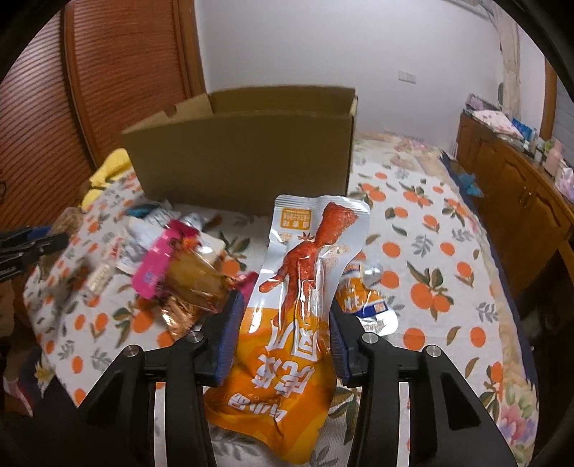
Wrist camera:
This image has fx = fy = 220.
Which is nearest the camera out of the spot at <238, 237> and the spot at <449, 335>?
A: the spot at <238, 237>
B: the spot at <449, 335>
B
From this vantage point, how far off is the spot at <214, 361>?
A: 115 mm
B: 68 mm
B
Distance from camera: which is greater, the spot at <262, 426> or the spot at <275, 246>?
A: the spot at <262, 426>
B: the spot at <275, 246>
B
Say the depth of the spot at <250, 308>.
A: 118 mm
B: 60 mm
A
